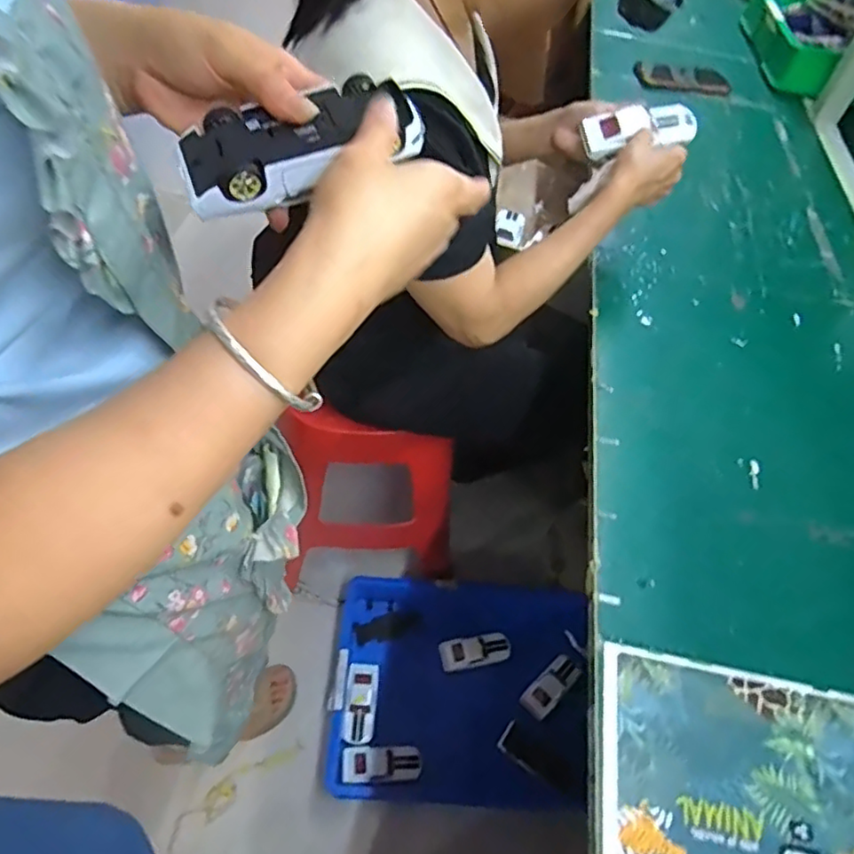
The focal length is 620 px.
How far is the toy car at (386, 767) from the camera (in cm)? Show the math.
Opposite edges: (341, 766), (422, 764)
True span ≈ 13.7 cm
Span in pixels = √((422 - 341)² + (766 - 764)²) = 81 px
Distance from the camera = focal length × true span / span in pixels = 620 × 13.7 / 81 = 104.9 cm
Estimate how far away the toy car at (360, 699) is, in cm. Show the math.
Opposite edges: (364, 663), (356, 745)
True span ≈ 14.8 cm
Span in pixels = √((364 - 356)² + (745 - 663)²) = 82 px
Distance from the camera = focal length × true span / span in pixels = 620 × 14.8 / 82 = 111.9 cm
